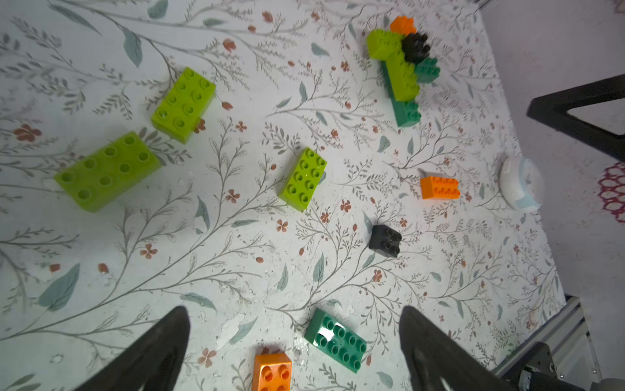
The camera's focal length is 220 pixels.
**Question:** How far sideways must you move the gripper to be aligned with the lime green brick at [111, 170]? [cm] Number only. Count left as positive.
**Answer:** +15

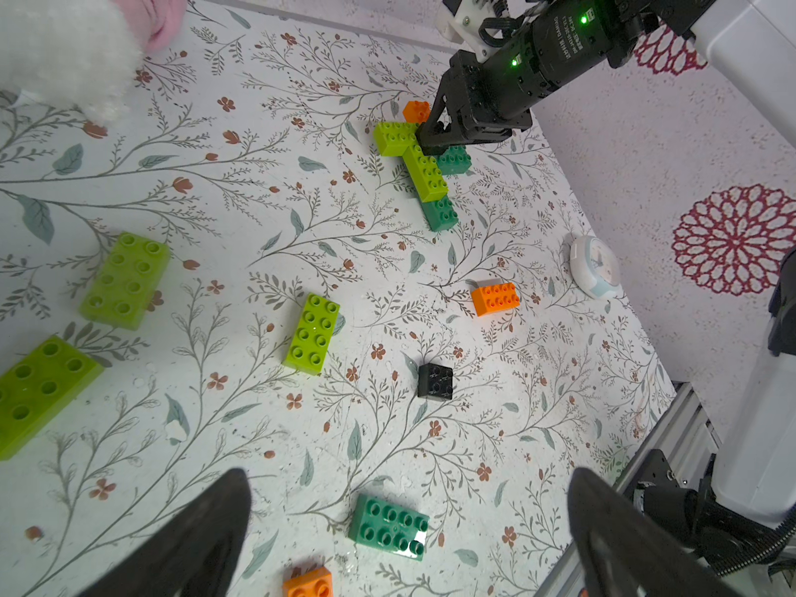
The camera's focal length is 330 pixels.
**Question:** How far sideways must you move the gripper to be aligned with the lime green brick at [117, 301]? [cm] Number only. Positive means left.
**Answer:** +21

